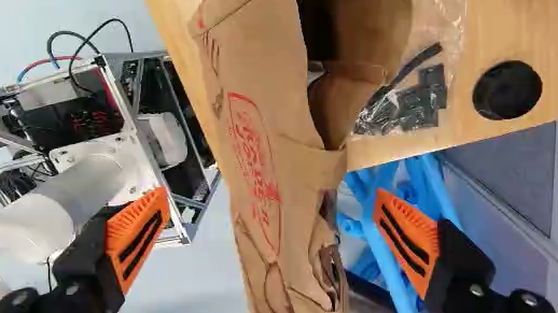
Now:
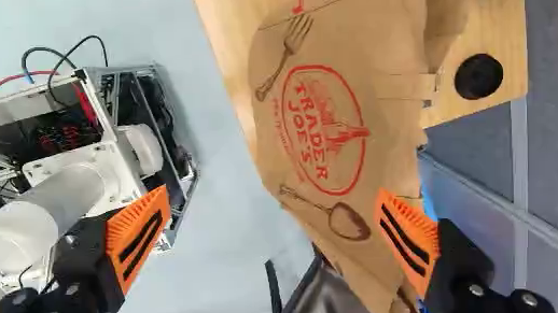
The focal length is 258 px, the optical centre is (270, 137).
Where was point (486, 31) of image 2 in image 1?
[522, 32]
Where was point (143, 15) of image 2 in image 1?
hidden
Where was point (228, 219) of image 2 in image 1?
hidden
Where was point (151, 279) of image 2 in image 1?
[166, 261]
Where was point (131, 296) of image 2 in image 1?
[149, 274]
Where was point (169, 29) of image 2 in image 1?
hidden
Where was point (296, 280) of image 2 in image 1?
hidden
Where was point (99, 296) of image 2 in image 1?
on the gripper
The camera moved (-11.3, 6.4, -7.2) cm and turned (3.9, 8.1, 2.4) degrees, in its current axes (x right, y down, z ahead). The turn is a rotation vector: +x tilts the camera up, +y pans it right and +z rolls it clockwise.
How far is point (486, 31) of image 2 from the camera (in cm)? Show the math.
Same point in image 1: (522, 32)
Lens distortion: too large to triangulate
Depth ≈ 49.6 cm
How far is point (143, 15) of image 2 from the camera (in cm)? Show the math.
Same point in image 1: hidden, so can't triangulate
Depth ≈ 101.9 cm
